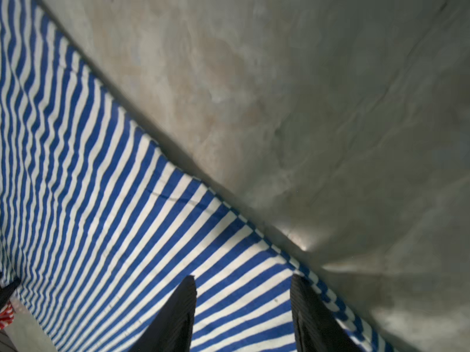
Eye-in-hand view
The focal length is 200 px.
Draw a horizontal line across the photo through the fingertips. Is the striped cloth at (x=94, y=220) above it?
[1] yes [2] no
1
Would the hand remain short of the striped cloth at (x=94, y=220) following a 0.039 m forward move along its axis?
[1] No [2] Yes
2
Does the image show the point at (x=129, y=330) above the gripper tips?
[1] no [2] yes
1
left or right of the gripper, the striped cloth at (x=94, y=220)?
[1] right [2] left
2
